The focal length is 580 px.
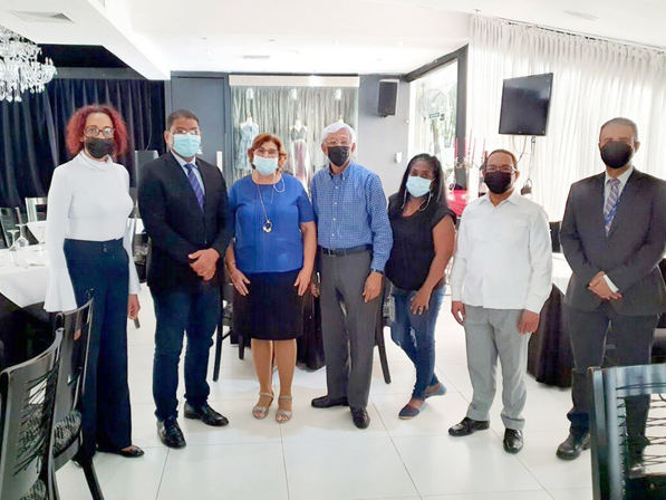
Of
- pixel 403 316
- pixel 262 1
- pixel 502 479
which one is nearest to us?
pixel 502 479

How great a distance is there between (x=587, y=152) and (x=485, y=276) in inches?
108

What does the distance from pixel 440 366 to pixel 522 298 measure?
4.78 feet

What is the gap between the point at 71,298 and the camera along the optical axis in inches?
93.1

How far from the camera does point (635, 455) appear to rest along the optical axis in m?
1.47

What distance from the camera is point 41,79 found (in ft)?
22.2

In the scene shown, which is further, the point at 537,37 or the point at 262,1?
the point at 262,1

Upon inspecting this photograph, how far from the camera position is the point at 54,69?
6.88 meters

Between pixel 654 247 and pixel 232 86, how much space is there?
7.52 m

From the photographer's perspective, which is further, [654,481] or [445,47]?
[445,47]

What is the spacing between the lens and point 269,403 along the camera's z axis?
3.11 m

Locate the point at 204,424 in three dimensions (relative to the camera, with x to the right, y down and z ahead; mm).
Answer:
(-666, 907, 2999)

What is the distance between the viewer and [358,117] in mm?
9198

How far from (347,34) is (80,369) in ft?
17.3

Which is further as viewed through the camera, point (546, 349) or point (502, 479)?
point (546, 349)

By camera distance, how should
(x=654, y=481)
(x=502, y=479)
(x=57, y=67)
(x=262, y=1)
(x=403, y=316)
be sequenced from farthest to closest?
(x=57, y=67) → (x=262, y=1) → (x=403, y=316) → (x=502, y=479) → (x=654, y=481)

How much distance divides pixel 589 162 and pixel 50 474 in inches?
177

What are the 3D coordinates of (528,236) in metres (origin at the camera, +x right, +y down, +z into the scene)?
(0.87, -0.06, 2.59)

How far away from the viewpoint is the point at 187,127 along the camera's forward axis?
2.66m

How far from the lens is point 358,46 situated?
6979mm

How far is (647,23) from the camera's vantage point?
3.50 metres

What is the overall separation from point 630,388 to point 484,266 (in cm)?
137

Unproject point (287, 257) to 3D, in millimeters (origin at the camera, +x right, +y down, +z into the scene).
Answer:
(-226, 36, 2854)
